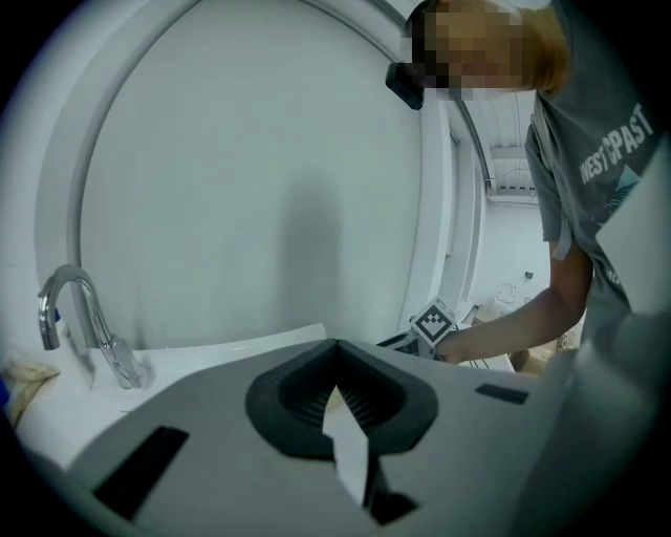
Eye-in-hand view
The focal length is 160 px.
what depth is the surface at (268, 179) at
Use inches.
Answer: 16.6 in.
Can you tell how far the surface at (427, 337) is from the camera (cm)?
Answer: 26.6 cm.
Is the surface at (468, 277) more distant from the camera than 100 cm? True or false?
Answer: True.
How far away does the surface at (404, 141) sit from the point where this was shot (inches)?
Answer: 31.0 in.
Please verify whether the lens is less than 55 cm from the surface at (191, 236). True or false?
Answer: True.
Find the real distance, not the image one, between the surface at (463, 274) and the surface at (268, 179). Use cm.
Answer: 202.1 cm.
